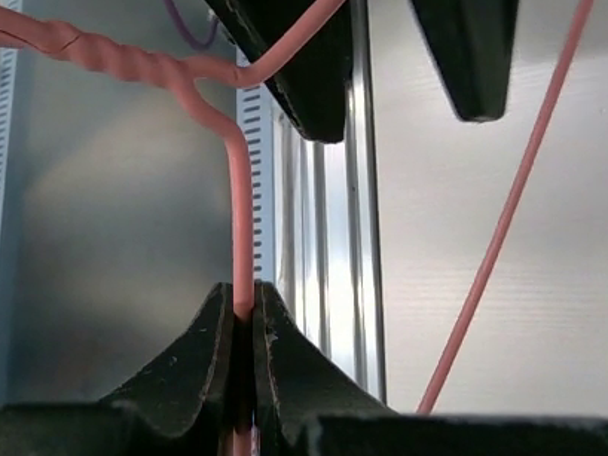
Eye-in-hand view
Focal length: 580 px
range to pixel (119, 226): 602 millimeters
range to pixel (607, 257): 406 millimeters
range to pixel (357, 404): 76 millimeters
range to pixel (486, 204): 446 millimeters
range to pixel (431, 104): 477 millimeters
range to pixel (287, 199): 516 millimeters
